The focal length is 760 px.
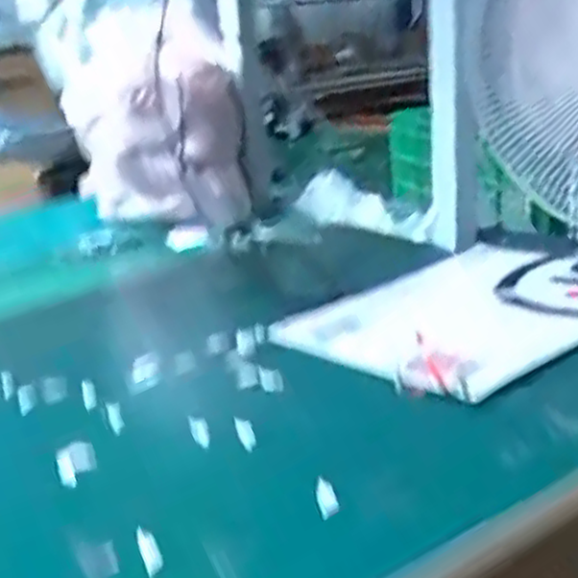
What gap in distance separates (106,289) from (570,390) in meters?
0.568

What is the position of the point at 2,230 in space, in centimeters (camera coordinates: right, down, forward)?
(-44.7, -9.1, 116.1)

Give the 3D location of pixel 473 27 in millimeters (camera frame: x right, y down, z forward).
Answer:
(195, -277, 832)

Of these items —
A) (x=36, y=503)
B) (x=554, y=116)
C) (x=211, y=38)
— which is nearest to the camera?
(x=36, y=503)

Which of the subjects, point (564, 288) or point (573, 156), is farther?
point (573, 156)

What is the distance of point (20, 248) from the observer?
43.12 inches

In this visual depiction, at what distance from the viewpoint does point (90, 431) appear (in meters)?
0.660

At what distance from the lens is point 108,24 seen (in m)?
1.053

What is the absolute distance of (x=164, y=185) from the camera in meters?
1.134

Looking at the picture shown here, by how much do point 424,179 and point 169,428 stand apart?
112.8 centimetres

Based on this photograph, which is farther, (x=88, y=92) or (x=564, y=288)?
(x=88, y=92)

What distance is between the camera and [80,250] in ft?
3.558

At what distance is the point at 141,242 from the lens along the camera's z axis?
1.133 m

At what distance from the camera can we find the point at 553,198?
0.852m

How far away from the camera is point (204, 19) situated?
4.064ft

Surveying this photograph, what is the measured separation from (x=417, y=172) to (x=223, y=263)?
81.1 cm

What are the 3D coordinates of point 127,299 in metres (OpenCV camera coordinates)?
(-0.201, 0.013, 0.928)

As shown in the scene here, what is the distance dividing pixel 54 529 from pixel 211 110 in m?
0.672

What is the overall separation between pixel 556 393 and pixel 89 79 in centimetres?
83.6

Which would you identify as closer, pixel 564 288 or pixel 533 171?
pixel 564 288

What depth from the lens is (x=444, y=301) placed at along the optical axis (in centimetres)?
78.1

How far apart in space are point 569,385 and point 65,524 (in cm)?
46.2

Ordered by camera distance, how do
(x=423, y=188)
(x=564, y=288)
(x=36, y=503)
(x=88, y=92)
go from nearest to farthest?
(x=36, y=503)
(x=564, y=288)
(x=88, y=92)
(x=423, y=188)
